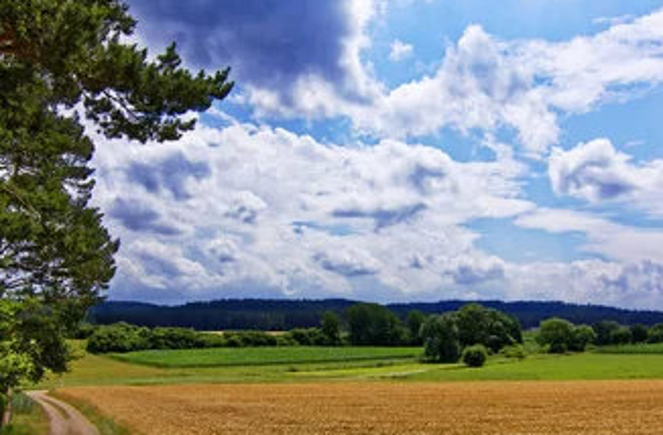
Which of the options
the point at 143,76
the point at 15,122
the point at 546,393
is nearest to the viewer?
the point at 143,76

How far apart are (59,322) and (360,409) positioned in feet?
73.7

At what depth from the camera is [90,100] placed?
38.7 feet

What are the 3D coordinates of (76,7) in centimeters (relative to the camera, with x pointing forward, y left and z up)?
(909, 349, 286)

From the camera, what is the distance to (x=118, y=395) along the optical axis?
6279 centimetres

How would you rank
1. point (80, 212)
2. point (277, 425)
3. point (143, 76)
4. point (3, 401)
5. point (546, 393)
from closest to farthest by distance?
point (143, 76)
point (80, 212)
point (3, 401)
point (277, 425)
point (546, 393)

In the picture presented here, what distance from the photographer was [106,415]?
41816 mm

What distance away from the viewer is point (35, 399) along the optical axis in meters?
72.1

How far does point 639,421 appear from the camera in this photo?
32517 mm

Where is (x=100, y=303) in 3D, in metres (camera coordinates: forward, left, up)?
(28.95, 10.27, -3.86)

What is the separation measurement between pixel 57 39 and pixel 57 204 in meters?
9.44

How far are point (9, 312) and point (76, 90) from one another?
27.0 ft

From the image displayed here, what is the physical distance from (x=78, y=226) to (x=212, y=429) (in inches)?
594

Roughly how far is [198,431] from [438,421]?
488 inches

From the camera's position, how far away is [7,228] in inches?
726

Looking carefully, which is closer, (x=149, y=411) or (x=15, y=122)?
(x=15, y=122)

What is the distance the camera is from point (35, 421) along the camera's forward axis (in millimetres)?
42574

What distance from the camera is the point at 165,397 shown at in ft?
188

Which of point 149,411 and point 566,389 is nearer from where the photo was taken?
point 149,411

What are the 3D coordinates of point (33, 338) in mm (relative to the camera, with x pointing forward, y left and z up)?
(24691, 11380, -4630)

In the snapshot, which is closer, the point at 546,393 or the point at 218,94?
the point at 218,94

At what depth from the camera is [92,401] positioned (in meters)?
56.4

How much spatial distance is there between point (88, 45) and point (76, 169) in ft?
58.6
